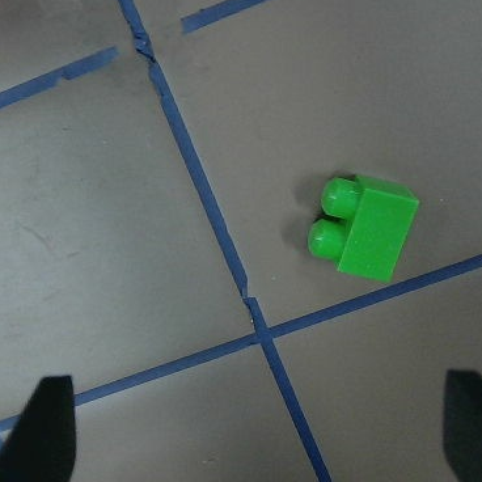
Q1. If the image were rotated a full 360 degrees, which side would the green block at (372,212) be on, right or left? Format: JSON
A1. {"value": "right"}

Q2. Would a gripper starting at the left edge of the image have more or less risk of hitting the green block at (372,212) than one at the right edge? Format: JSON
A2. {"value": "less"}

